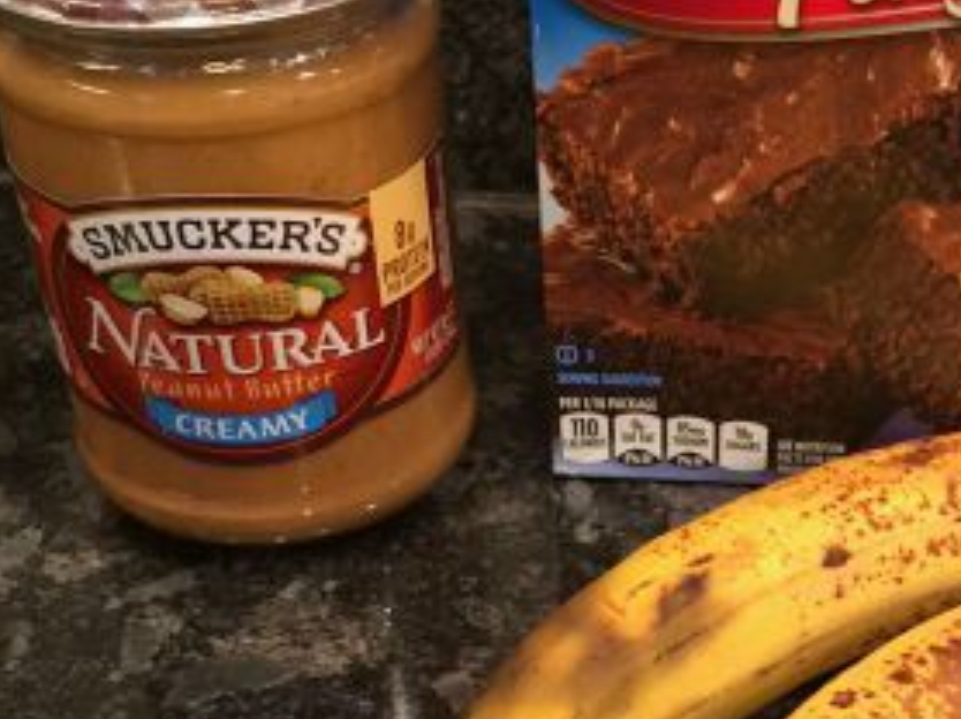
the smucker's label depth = 47.4 cm
